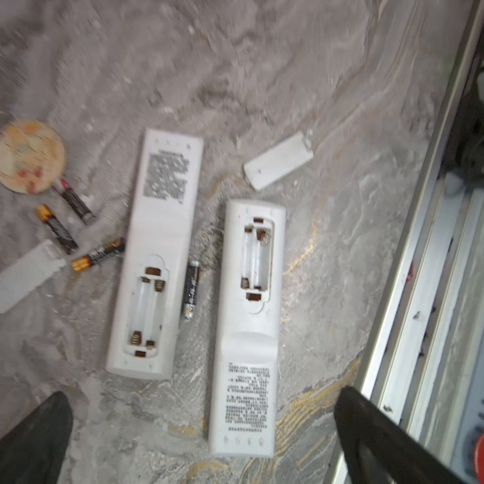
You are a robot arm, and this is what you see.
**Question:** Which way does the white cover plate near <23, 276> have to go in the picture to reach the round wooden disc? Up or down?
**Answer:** up

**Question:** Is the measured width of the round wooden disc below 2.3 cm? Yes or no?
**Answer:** no

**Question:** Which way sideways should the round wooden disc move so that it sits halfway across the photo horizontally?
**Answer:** right

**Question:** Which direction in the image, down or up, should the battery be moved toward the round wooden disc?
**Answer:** up

